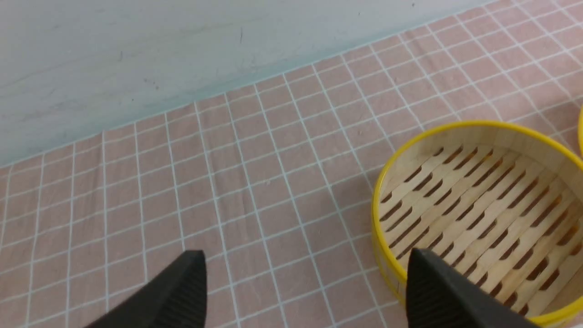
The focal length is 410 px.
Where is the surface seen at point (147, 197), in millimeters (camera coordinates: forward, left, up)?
(562, 200, -38)

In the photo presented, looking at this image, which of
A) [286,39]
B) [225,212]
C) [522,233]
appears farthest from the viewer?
[286,39]

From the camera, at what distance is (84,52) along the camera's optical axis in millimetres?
530

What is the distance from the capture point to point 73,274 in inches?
20.07

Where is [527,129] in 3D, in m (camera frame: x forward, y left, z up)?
(0.441, -0.248, 0.042)

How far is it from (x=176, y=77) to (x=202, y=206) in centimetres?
20.1

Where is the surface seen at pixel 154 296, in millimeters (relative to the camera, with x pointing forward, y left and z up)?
(88, 30, -27)

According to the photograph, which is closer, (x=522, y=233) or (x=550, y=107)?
(x=522, y=233)

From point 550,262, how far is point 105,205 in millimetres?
532

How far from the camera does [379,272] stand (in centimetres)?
45.1

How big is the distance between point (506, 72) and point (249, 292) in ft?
1.525

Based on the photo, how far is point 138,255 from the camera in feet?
1.676

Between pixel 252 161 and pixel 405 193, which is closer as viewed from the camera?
pixel 405 193

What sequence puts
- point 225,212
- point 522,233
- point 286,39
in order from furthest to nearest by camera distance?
point 286,39
point 225,212
point 522,233

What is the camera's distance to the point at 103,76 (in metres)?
0.565

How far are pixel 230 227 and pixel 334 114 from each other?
22.1cm

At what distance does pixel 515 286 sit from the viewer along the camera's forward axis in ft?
1.293

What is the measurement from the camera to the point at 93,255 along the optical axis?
521mm

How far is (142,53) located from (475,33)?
1.628 ft

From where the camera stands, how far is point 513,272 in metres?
0.403

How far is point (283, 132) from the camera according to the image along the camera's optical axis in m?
0.589

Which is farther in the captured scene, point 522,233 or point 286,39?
point 286,39

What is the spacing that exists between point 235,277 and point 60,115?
0.353 meters
